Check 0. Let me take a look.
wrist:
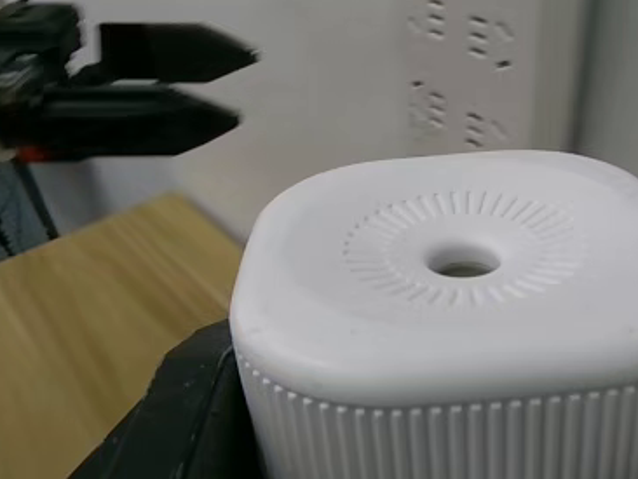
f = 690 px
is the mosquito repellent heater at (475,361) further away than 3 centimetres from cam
yes
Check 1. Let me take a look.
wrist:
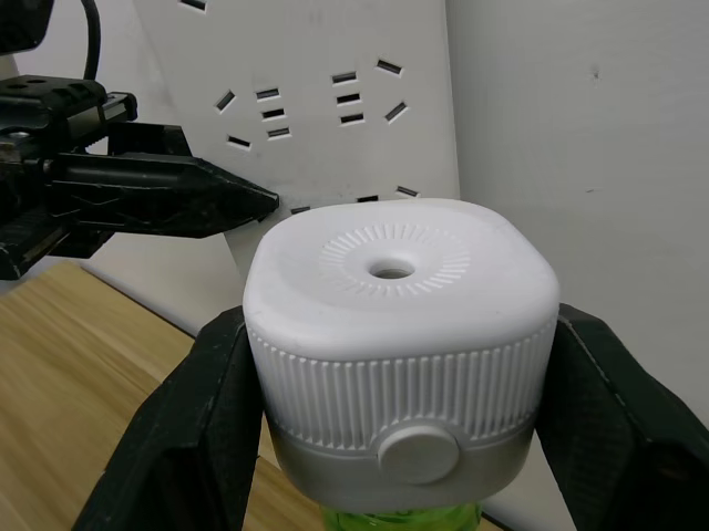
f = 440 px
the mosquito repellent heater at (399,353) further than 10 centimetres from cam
no
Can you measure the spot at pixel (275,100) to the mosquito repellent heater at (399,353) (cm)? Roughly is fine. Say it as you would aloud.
nine centimetres
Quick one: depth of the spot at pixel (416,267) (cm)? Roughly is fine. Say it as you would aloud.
eight centimetres
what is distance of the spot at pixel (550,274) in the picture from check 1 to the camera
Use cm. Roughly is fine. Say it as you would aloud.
eight centimetres
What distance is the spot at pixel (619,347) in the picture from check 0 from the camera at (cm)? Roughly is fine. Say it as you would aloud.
six centimetres
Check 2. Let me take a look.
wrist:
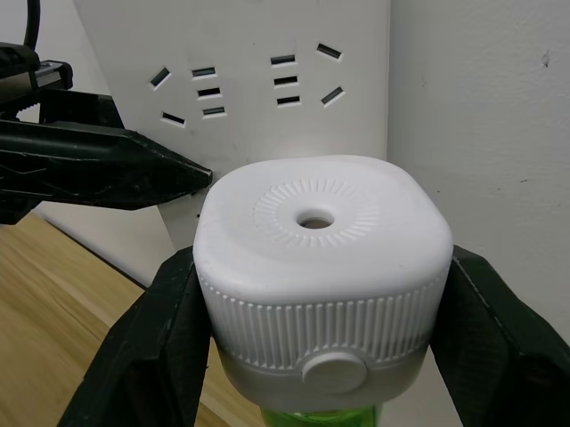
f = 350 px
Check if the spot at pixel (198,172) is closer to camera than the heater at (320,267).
no
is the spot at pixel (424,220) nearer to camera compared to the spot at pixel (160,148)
yes
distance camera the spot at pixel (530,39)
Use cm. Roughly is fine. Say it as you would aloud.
eleven centimetres
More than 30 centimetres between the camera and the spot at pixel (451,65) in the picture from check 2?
no
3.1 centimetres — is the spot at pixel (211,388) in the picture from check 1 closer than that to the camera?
no
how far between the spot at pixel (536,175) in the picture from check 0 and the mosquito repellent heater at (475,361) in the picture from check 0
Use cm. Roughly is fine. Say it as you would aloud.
four centimetres
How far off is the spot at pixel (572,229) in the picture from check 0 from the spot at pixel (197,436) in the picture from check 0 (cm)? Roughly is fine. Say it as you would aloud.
five centimetres
